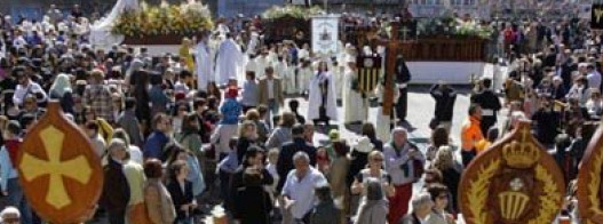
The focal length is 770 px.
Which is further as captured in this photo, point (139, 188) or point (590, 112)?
point (590, 112)

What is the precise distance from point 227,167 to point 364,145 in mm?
1787

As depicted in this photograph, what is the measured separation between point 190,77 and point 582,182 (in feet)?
49.5

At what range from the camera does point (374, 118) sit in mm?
17783

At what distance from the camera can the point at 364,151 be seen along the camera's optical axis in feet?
32.1

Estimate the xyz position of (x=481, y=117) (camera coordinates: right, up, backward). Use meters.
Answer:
(2.76, -0.08, -11.78)

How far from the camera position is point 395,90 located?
50.8 feet

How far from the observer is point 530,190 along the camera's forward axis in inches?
91.7

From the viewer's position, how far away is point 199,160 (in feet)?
36.1

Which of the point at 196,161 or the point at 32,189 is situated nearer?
the point at 32,189

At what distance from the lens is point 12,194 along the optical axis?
969cm

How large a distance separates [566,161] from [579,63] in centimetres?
871

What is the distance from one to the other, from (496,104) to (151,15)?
11798 millimetres

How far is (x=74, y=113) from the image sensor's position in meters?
12.4

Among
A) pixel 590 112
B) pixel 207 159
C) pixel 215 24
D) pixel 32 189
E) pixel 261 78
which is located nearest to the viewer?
pixel 32 189

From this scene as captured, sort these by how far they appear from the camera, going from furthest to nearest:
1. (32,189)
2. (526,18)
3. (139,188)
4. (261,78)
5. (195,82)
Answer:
(526,18), (195,82), (261,78), (139,188), (32,189)

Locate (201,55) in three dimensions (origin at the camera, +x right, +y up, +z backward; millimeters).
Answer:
(-2569, 1461, -20221)

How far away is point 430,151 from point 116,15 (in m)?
14.0

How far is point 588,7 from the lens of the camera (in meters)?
43.3

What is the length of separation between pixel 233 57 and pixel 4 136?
35.7 feet

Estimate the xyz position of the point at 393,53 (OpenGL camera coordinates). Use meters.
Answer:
(1.52, 0.98, -12.83)

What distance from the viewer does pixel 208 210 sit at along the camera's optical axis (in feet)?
36.2

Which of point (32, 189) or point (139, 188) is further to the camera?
point (139, 188)
